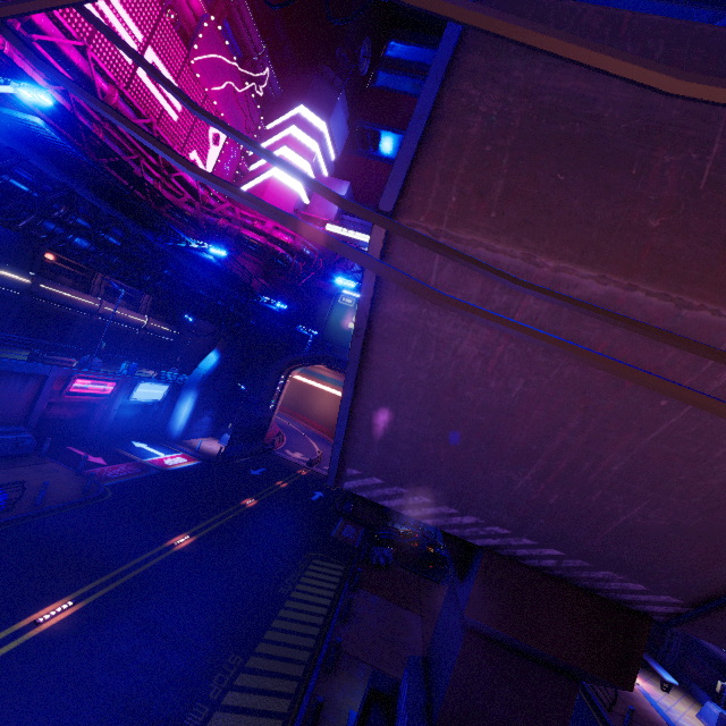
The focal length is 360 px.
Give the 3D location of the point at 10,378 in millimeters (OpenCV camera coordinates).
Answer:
(-17890, 778, 18438)

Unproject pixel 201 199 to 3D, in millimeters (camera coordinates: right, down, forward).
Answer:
(-13679, -13871, 30719)

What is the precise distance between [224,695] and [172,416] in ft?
78.6

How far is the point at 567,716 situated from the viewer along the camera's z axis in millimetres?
6055

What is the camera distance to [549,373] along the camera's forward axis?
155 inches

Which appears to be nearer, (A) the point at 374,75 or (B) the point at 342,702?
(B) the point at 342,702

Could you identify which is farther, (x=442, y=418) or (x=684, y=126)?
(x=442, y=418)

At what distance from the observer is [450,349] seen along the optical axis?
4191 millimetres

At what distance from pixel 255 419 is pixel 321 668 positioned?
1043 inches

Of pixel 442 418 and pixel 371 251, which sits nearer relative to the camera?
pixel 371 251

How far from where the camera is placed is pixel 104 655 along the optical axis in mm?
10188

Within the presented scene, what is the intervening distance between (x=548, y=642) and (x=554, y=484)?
10.2 ft

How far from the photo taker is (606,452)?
4273mm

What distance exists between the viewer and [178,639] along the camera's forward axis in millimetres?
11609

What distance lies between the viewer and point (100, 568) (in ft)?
43.9

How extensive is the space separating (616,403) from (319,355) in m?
36.1

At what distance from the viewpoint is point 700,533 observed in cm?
450

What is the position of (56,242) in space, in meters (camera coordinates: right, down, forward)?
(-11.63, -4.58, 13.76)

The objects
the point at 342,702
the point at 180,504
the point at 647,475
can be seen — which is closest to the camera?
the point at 647,475

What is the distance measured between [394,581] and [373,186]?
45.2 m

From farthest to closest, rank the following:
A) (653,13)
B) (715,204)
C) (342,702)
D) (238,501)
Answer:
(653,13) > (238,501) > (342,702) > (715,204)

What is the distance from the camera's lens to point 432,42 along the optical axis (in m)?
50.2

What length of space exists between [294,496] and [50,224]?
74.8ft
